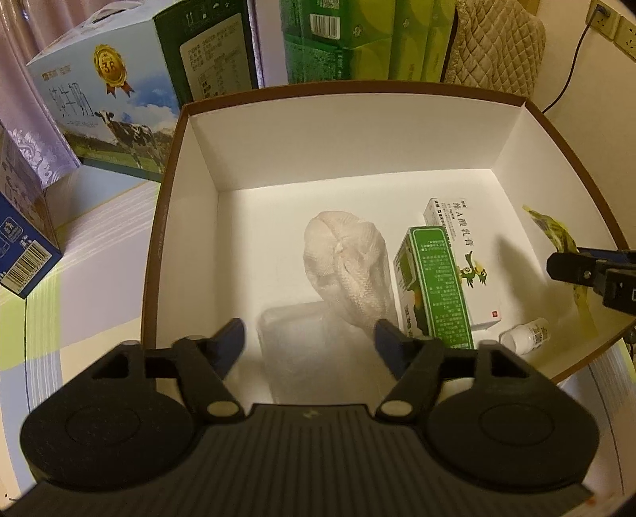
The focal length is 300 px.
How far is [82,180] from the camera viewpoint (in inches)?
13.18

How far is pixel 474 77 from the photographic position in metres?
0.441

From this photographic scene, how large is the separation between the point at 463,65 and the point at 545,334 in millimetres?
487

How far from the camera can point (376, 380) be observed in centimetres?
21.4

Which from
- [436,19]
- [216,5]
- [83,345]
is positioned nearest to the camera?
[216,5]

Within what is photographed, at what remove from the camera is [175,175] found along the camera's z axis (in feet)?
0.595

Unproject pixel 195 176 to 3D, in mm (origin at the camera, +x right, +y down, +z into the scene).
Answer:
(-95, -63, 229)

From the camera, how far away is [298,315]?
0.243 m

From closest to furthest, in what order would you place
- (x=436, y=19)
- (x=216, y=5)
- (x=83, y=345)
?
1. (x=216, y=5)
2. (x=83, y=345)
3. (x=436, y=19)

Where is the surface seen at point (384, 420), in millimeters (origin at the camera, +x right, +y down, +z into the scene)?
(17, 38, 58)

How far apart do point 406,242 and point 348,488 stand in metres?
0.201

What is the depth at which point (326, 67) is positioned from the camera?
251 mm

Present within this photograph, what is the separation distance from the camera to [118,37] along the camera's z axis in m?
0.147

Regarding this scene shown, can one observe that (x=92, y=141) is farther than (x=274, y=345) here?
Yes

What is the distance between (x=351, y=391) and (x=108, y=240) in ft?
0.977

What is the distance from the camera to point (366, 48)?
23.7cm

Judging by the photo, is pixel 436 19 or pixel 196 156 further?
pixel 436 19

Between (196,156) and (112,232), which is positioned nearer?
(196,156)

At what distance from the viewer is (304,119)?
0.784ft

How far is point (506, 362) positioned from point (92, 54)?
0.341 m

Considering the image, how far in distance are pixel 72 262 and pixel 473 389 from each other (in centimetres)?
38.5

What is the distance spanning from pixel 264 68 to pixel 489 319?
1.165 feet

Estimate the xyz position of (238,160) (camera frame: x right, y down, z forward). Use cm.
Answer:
(-6.9, -8.7, 26.9)
